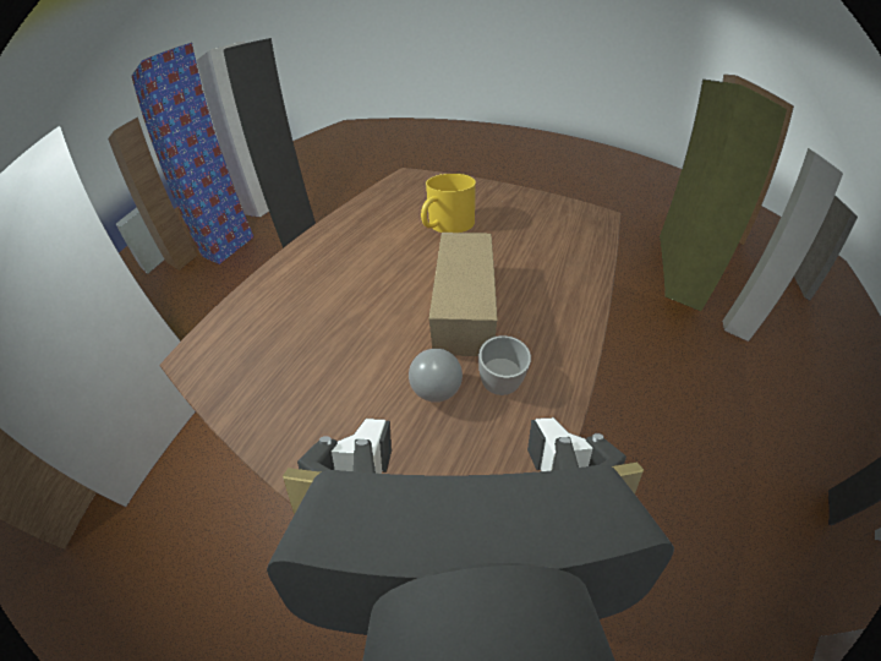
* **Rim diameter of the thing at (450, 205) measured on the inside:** 86mm
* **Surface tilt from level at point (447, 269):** 0 deg
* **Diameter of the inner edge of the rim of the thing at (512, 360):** 50mm
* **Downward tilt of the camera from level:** 48 deg
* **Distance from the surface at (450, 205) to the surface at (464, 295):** 243mm
